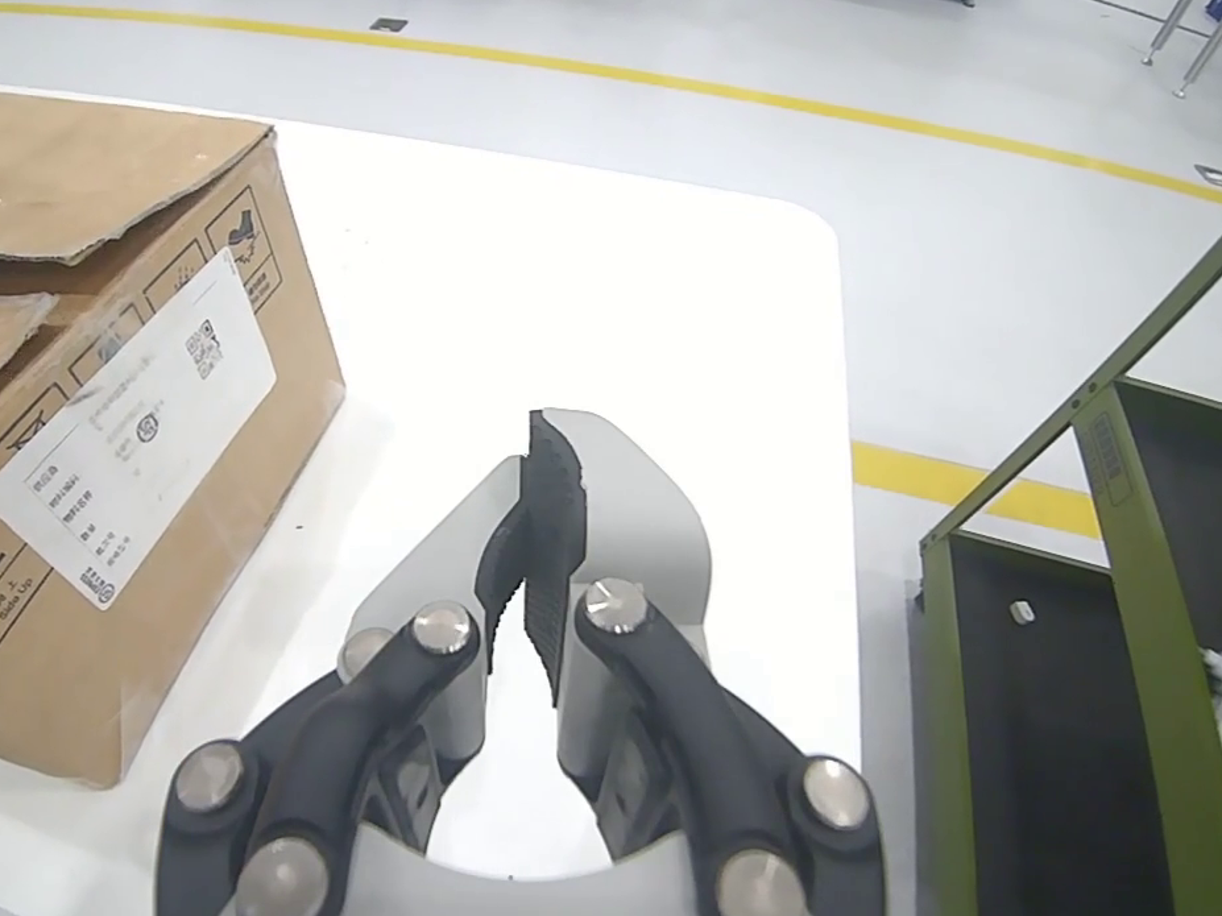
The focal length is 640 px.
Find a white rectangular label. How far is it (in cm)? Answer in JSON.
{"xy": [132, 422], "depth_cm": 23.3}
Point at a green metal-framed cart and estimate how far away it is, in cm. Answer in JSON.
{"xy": [1147, 647], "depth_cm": 49.5}
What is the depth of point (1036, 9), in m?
2.660
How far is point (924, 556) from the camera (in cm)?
93.2
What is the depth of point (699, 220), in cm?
50.8
